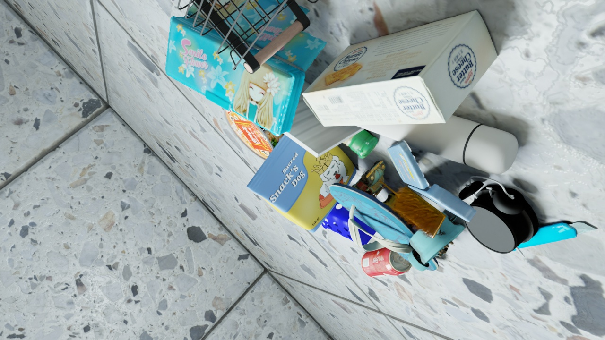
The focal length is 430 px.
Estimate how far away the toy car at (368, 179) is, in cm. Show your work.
Edge pixels: (355, 188), (383, 161)
Physical size ~ 6.9 cm
Apparent size = sqrt((383 - 355)**2 + (188 - 161)**2) = 39 px
Distance = focal length * physical size / apparent size = 430 * 6.9 / 39 = 76.1 cm
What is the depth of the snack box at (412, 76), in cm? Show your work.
Edge pixels: (306, 104), (496, 51)
Physical size ~ 22.5 cm
Apparent size = sqrt((496 - 306)**2 + (104 - 51)**2) = 197 px
Distance = focal length * physical size / apparent size = 430 * 22.5 / 197 = 49.1 cm
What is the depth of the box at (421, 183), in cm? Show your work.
Edge pixels: (391, 145), (468, 221)
Physical size ~ 14.9 cm
Apparent size = sqrt((468 - 391)**2 + (221 - 145)**2) = 108 px
Distance = focal length * physical size / apparent size = 430 * 14.9 / 108 = 59.3 cm
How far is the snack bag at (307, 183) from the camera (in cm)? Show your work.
Edge pixels: (340, 147), (288, 219)
Physical size ~ 15.8 cm
Apparent size = sqrt((340 - 288)**2 + (219 - 147)**2) = 89 px
Distance = focal length * physical size / apparent size = 430 * 15.8 / 89 = 76.3 cm
